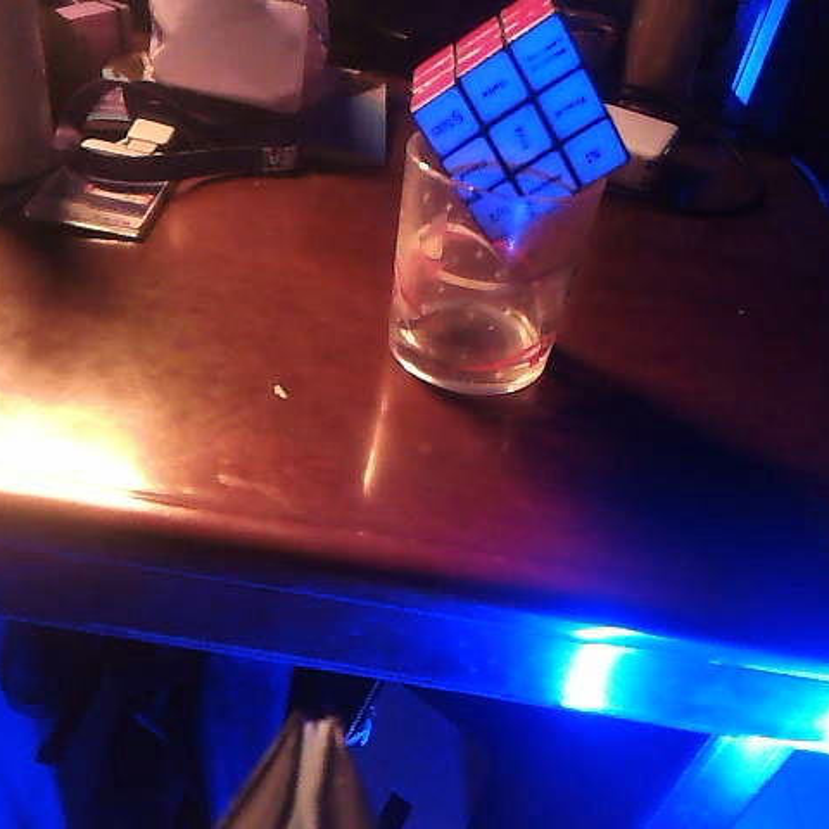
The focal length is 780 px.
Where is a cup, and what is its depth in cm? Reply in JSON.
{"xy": [486, 258], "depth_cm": 30.0}
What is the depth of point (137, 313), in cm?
35.7
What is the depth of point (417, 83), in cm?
29.7
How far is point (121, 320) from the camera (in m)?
0.35
